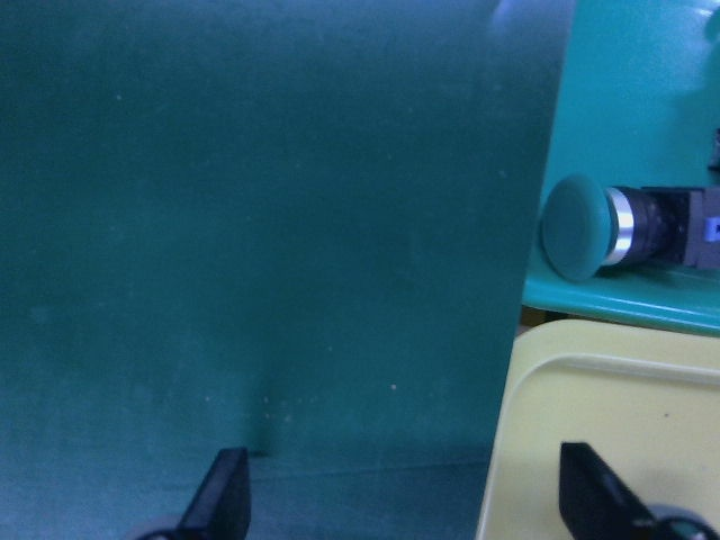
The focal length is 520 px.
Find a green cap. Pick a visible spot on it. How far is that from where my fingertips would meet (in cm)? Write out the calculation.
Where the fingertips would meet: pixel (400, 458), depth ≈ 16.0 cm
Green cap: pixel (576, 214), depth ≈ 18.6 cm
Forward = object depth - fingertip depth = 18.6 - 16.0 = 2.6 cm
Right of the fingertips ≈ 6.4 cm
Down from the fingertips ≈ -7.8 cm
Straight-line distance = √(forward² + right² + down²) = √(2.6² + 6.4² + (-7.8)²) = 10.4 cm
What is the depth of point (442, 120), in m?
0.14
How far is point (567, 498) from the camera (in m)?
0.14
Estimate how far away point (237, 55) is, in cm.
13.2
